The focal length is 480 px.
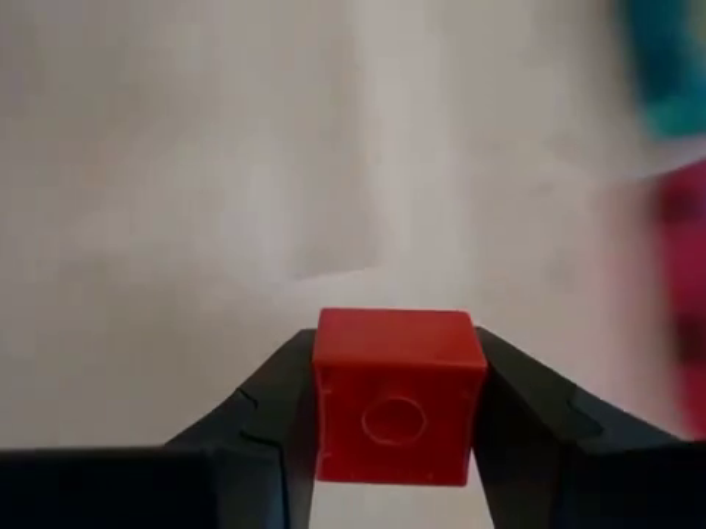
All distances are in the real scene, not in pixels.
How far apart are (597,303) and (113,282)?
0.253 meters

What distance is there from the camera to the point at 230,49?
0.709 ft

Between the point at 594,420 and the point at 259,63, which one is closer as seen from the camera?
the point at 594,420

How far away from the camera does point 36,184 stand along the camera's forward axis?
188 mm

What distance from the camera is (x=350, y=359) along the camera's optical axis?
3.29 inches

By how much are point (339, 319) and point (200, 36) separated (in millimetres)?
175

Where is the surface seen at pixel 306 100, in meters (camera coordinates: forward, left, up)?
(0.227, 0.022, 0.078)

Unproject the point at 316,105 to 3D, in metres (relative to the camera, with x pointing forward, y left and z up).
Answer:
(0.228, 0.017, 0.076)

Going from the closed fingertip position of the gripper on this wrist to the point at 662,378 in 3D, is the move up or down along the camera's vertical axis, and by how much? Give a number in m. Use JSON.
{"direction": "down", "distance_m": 0.049}

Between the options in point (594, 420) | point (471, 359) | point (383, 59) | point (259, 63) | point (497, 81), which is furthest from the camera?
point (497, 81)

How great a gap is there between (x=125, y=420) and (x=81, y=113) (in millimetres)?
128

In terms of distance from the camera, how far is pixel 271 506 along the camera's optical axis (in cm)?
6.1

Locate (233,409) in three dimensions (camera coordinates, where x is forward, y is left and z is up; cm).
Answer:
(6.9, 1.7, -2.1)

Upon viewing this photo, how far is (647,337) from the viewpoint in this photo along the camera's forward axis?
28.6cm

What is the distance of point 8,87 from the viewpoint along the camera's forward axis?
18.7cm

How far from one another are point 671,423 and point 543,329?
10.9 cm

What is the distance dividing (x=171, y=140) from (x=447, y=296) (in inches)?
5.92

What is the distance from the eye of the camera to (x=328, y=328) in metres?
0.094

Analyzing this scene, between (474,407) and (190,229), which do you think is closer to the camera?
(474,407)

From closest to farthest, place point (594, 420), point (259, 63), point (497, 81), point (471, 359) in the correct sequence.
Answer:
point (594, 420)
point (471, 359)
point (259, 63)
point (497, 81)

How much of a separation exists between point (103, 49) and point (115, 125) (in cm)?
3.3

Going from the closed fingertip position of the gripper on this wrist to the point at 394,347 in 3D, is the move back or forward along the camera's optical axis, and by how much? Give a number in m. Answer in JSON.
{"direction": "back", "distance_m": 0.022}

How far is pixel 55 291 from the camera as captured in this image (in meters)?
0.188

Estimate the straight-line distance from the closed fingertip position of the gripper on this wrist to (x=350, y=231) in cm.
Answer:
12.6

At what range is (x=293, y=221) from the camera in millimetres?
221

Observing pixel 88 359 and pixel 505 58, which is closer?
pixel 88 359

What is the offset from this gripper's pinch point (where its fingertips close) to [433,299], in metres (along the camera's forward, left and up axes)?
(0.133, -0.032, 0.002)
